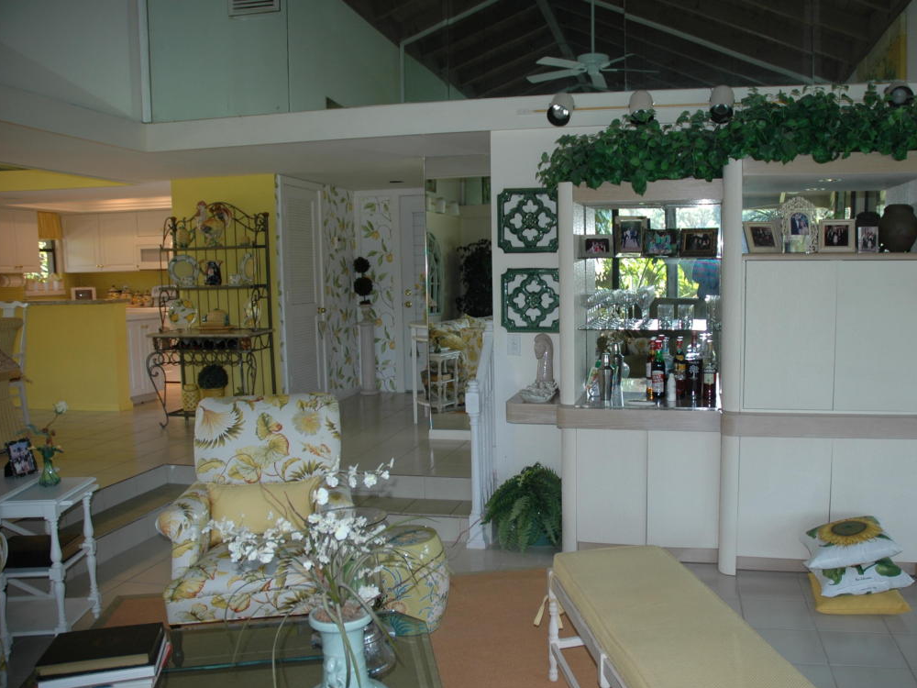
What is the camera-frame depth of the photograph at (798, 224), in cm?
398.6
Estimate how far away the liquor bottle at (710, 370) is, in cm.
421.1
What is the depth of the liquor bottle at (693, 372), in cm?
450.1
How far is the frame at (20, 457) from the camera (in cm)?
367.7
